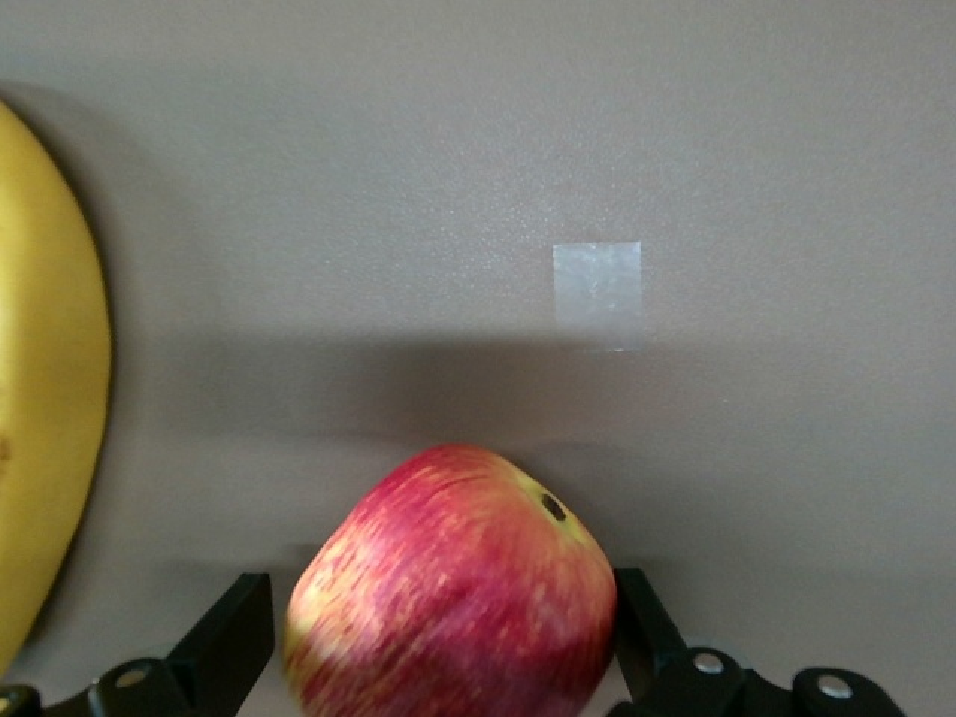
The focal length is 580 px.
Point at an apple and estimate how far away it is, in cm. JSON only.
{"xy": [456, 590], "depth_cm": 11.3}
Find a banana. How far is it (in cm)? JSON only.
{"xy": [47, 405], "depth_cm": 14.1}
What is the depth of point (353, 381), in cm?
16.0
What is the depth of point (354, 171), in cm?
15.4
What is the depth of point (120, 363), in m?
0.163
